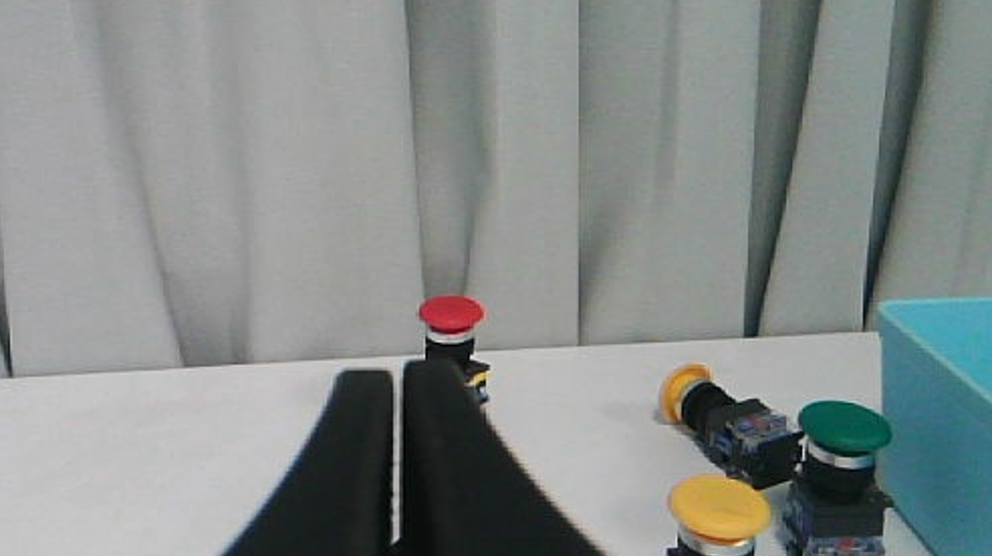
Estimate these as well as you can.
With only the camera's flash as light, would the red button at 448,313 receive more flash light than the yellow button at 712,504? No
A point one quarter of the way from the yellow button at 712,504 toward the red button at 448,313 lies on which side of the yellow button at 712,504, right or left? Left
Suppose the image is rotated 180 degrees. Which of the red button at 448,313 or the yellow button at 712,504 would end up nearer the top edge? The yellow button
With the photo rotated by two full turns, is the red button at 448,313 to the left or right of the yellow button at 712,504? Left
